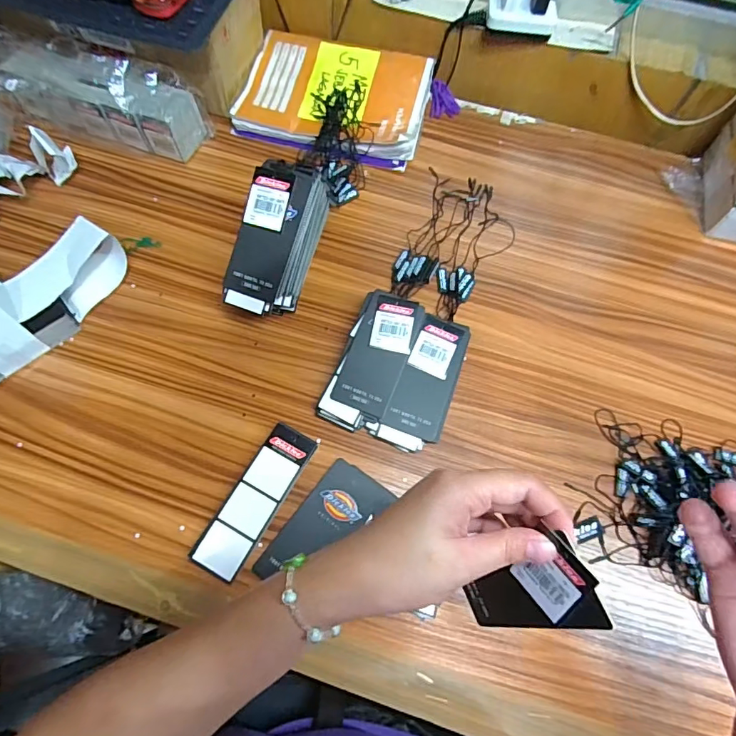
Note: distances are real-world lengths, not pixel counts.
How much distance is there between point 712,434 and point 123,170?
637 millimetres

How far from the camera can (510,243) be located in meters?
0.49

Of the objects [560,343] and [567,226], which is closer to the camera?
[560,343]

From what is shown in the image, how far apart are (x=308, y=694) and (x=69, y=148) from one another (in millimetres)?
571

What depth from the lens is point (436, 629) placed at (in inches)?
13.84

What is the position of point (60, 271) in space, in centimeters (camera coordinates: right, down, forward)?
(-27.3, -8.6, 42.1)

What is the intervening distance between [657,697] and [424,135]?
563 millimetres

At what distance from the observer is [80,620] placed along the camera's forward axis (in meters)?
0.53

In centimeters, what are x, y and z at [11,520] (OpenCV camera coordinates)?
(-28.1, 12.0, 37.2)

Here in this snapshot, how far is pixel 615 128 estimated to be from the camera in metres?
0.57

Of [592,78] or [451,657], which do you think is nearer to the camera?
[451,657]

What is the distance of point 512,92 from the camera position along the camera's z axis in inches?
22.40

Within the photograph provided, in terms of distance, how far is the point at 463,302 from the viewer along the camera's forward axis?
18.09 inches

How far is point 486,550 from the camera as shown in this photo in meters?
0.24

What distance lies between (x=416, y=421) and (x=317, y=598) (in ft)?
0.63

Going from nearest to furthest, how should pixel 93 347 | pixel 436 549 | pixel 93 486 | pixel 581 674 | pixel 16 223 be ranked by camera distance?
pixel 436 549 → pixel 581 674 → pixel 93 486 → pixel 93 347 → pixel 16 223

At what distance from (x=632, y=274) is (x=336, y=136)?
0.34 metres

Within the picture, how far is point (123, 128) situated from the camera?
1.633 feet

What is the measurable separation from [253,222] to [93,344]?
0.19 m

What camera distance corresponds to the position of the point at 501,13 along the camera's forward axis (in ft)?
1.60

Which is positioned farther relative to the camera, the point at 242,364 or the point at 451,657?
the point at 242,364

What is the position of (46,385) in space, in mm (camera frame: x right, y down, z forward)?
(-283, 15, 416)

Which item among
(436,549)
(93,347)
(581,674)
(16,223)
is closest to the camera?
(436,549)
